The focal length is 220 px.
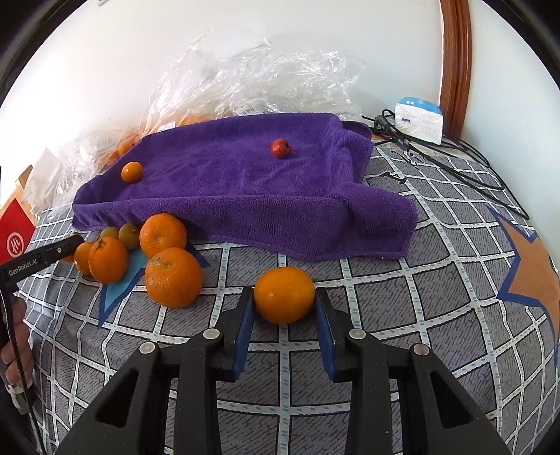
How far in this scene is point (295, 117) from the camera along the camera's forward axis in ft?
0.881

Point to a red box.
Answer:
(16, 235)

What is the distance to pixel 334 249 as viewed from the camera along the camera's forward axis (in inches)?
5.60

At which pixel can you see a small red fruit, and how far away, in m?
[281,148], 0.227 m

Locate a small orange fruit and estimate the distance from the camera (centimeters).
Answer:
[132, 172], 23.7 centimeters

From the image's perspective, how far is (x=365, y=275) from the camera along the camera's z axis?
0.438 ft

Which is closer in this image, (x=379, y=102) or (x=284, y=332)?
(x=284, y=332)

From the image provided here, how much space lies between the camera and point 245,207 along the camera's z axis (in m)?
0.142

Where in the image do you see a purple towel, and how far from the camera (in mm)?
(245,189), 200 mm

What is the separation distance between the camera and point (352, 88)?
0.310m

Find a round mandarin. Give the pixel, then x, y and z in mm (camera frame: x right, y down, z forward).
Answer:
(284, 298), at (0, 28, 100)

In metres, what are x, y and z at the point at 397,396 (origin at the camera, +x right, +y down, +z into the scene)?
(0.060, 0.083, 0.079)

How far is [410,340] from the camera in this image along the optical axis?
3.96 inches

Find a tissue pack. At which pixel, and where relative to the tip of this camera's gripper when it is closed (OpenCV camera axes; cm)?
(418, 119), offset (22.3, -23.4, 13.8)

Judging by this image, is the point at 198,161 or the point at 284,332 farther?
the point at 198,161

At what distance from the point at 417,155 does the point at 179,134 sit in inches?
14.51

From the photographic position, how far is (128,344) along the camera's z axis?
10.7 cm

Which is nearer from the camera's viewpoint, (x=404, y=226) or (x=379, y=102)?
(x=404, y=226)

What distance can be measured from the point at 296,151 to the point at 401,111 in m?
0.214

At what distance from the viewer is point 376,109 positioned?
0.394 meters

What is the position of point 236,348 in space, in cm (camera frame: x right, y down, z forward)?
(-1.7, 4.0, 6.9)

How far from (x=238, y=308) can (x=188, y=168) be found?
0.222 m

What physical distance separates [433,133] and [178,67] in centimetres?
47.1
